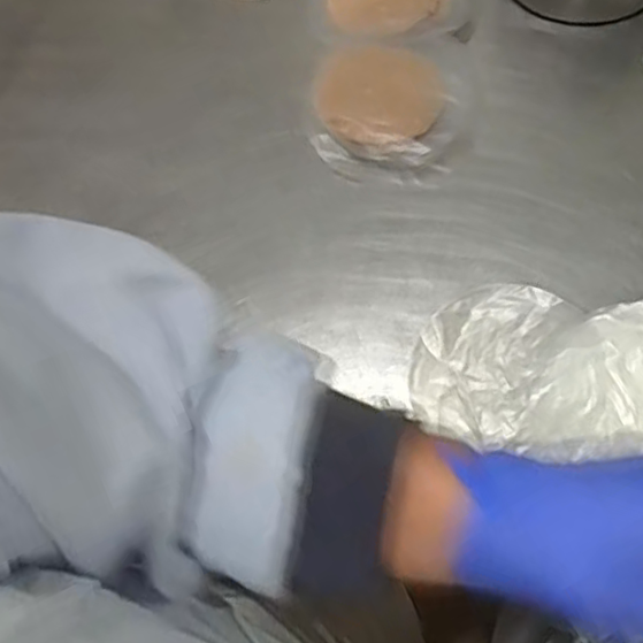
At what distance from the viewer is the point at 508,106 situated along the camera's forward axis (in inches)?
20.26

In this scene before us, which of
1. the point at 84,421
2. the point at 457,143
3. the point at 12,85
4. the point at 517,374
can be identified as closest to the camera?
the point at 84,421

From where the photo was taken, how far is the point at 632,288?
44.5cm

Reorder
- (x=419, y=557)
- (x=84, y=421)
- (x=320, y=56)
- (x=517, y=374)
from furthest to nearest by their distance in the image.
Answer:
(x=320, y=56), (x=517, y=374), (x=419, y=557), (x=84, y=421)

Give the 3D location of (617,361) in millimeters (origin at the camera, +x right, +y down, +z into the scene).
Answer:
(181, 25, 419)

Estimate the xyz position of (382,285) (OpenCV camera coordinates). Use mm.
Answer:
(43, -26, 487)

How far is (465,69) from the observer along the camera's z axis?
0.518 metres

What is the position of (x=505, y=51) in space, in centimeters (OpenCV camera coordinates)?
(14.9, -21.9, 53.6)

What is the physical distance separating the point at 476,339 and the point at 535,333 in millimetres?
38

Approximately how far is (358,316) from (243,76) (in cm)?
22.9

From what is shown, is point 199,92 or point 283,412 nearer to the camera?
point 283,412

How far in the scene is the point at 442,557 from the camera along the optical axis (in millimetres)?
288

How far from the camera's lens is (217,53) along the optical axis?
574 millimetres

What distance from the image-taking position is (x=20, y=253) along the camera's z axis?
271 mm

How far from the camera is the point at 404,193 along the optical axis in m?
0.503

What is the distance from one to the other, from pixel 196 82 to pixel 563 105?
296 mm

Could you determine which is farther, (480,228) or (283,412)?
(480,228)

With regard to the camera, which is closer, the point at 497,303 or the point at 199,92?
the point at 497,303

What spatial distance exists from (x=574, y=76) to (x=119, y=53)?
14.98 inches

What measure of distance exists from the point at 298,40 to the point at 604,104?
24.9 cm

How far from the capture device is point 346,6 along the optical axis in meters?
0.540

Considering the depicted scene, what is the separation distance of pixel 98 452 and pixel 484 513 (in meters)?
0.144

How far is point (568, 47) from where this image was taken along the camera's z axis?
1.743 ft
